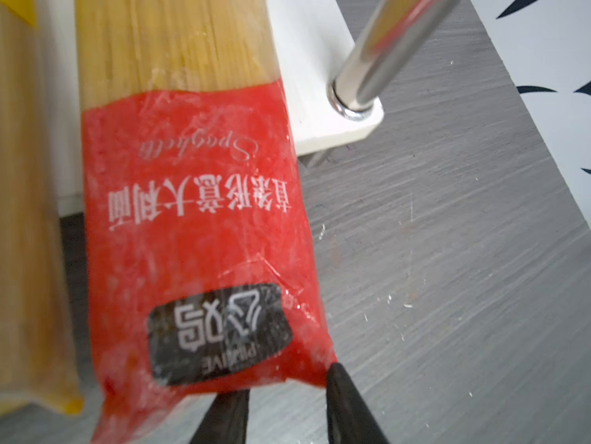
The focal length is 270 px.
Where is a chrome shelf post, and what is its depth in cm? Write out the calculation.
Pixel: (378, 54)
Endpoints: (363, 30), (405, 63)
Apparent span = sqrt((405 - 363)^2 + (63 - 30)^2) = 53 px
Physical span ≈ 2.5 cm
Depth = focal length * physical span / apparent span = 270 * 2.5 / 53 = 12.7 cm
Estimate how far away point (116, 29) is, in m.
0.098
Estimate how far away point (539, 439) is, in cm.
22.1
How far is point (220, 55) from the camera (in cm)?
10.9
